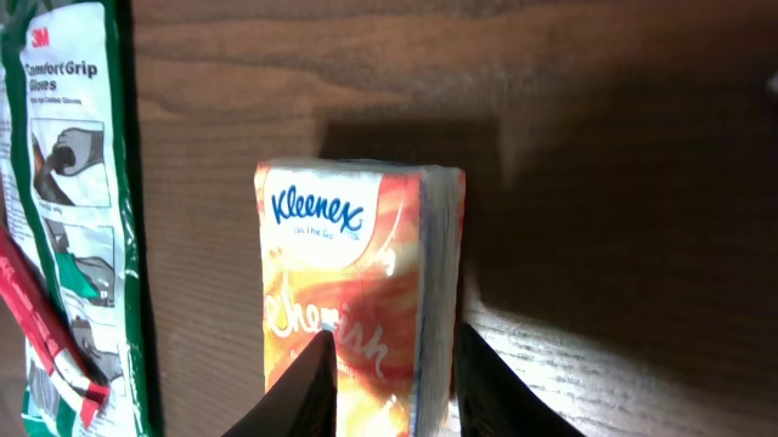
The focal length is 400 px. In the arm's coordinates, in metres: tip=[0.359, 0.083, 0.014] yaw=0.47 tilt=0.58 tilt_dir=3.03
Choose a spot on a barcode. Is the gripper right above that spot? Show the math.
Barcode: pixel (41, 387)
Going straight down, the gripper lands at: (384, 361)
Error right in the image ~ -0.252 m
Error up in the image ~ -0.090 m
Image right, in the arm's axes = (cos(yaw), sin(yaw)) = (cos(0.47), sin(0.47)) = (0.892, 0.453)
Image up, in the arm's axes = (-sin(yaw), cos(yaw)) = (-0.453, 0.892)
Move = error right * image right + error up * image up = -0.252 * (0.892, 0.453) + (-0.090) * (-0.453, 0.892) = (-0.184, -0.194) m
Target = tip + move = (0.359, 0.083) + (-0.184, -0.194) = (0.175, -0.111) m
Length of the move = sqrt((-0.184)**2 + (-0.194)**2) = 0.267 m
Lined up (within 0.02 m)? 0.267 >= 0.02, so no
